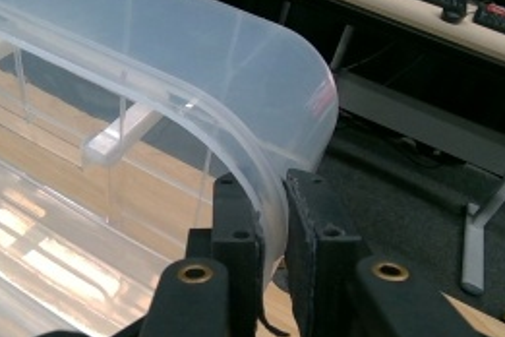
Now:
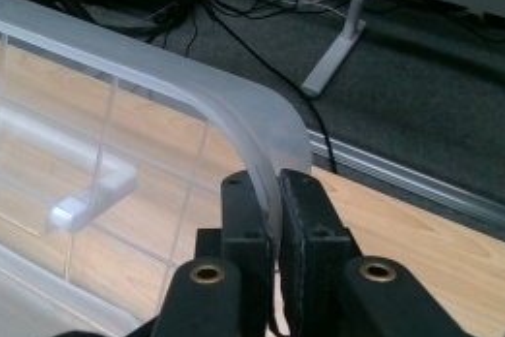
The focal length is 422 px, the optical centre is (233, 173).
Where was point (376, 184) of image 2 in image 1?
hidden
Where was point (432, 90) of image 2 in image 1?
[373, 199]
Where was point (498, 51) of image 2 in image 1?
[427, 175]
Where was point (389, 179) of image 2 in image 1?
hidden
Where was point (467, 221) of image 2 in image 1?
hidden
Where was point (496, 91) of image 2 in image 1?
[426, 208]
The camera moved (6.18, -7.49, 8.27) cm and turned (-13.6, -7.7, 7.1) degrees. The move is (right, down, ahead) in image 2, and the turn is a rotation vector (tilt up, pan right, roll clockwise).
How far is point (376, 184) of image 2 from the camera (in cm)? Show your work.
Match in image 1: hidden, so can't triangulate
Estimated depth ≈ 123.3 cm
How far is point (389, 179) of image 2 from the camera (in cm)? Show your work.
Match in image 1: hidden, so can't triangulate
Estimated depth ≈ 124.8 cm
